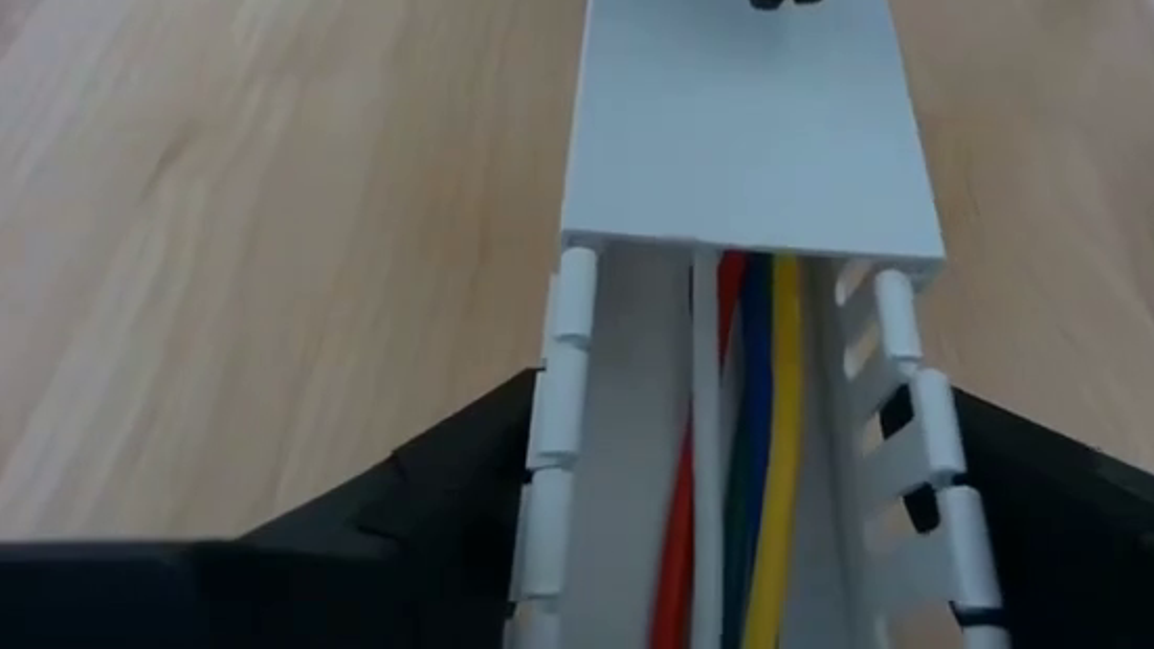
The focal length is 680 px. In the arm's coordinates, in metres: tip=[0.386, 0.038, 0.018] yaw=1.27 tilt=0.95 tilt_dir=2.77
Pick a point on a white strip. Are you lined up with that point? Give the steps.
White strip: pixel (706, 392)
Where the gripper would land if it went straight down: (717, 425)
Offset right in the image ≈ -0.002 m
Offset up in the image ≈ 0.006 m
Image right, in the arm's axes = (cos(yaw), sin(yaw)) = (cos(1.27), sin(1.27)) = (0.296, 0.955)
Image up, in the arm's axes = (-sin(yaw), cos(yaw)) = (-0.955, 0.296)
Move = offset right × image right + offset up × image up = -0.002 × (0.296, 0.955) + 0.006 × (-0.955, 0.296) = (-0.006, 0.000) m
Target = tip + move = (0.386, 0.038) + (-0.006, 0.000) = (0.380, 0.038) m
Length of the move = √((-0.006)² + 0.000²) = 0.006 m
Lined up (within 0.02 m)? 0.006 < 0.02, so yes
